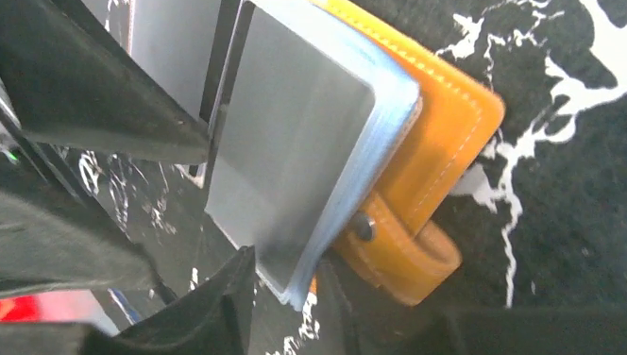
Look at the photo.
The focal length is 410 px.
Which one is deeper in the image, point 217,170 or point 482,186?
point 217,170
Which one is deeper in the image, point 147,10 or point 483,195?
point 147,10
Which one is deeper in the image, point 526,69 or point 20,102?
point 20,102
